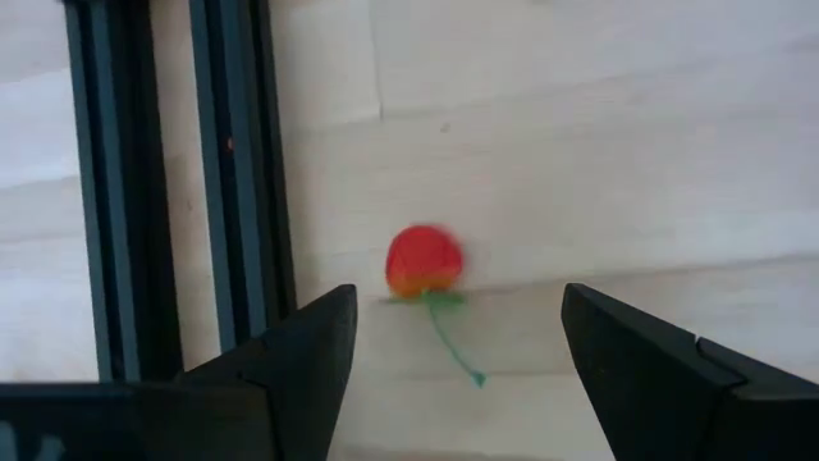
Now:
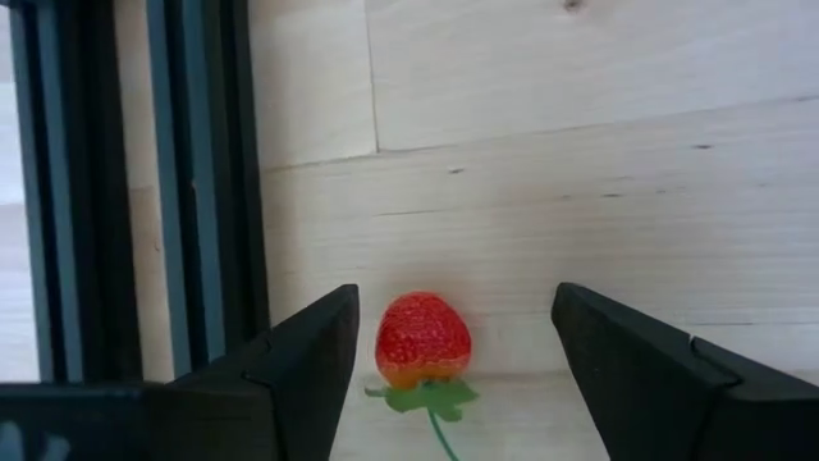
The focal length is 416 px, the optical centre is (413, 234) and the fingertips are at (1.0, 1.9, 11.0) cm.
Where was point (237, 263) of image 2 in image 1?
[271, 211]
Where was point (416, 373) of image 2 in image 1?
[419, 281]
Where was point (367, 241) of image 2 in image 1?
[372, 187]
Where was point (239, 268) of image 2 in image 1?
[272, 216]
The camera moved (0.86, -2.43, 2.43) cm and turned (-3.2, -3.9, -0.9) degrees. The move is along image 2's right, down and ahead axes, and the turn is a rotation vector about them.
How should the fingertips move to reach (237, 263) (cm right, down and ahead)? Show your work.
Match in image 1: (271, 211)
Lens distortion: small
Corrected for the turn = (271, 211) rotated by (3.2, 3.9, 0.9) degrees = (302, 186)
Parallax in y = 186 − 263 = -77 px
Pixels from centre = 186 − 234 = -48 px
Depth = (focal length × move down − pixels from centre × move ahead) ÷ parallax = (416 × (-2.43) − (-48) × 2.43) ÷ (-77) = (-1010.88 − (-116.64)) ÷ (-77) = -894.24 ÷ (-77) = 11.6 cm
Right of the camera = (x − centre x) × depth ÷ focal length = (237 − 413) × 11.6 ÷ 416 = -4.9 cm
Down from the camera = (y − centre y) × depth ÷ focal length = (263 − 234) × 11.6 ÷ 416 = 0.8 cm
Offset = (right, down, depth) − fingertips = (-4.9, 0.8, 11.6) − (1.0, 1.9, 11.0) = (-5.9, -1.1, 0.6) cm
Between the fingers? no
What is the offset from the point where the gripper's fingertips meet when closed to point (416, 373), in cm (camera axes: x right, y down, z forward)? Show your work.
Match in image 1: (419, 281)
Lens distortion: small
Corrected for the turn = (419, 281) rotated by (3.2, 3.9, 0.9) degrees = (447, 258)
Parallax in y = 258 − 373 = -115 px
Pixels from centre = 258 − 234 = 24 px
Depth = (focal length × move down − pixels from centre × move ahead) ÷ parallax = (416 × (-2.43) − 24 × 2.43) ÷ (-115) = (-1010.88 − 58.32) ÷ (-115) = -1069.2 ÷ (-115) = 9.3 cm
Right of the camera = (x − centre x) × depth ÷ focal length = (416 − 413) × 9.3 ÷ 416 = 0.1 cm
Down from the camera = (y − centre y) × depth ÷ focal length = (373 − 234) × 9.3 ÷ 416 = 3.1 cm
Offset = (right, down, depth) − fingertips = (0.1, 3.1, 9.3) − (1.0, 1.9, 11.0) = (-0.9, 1.2, -1.7) cm
Between the fingers? yes
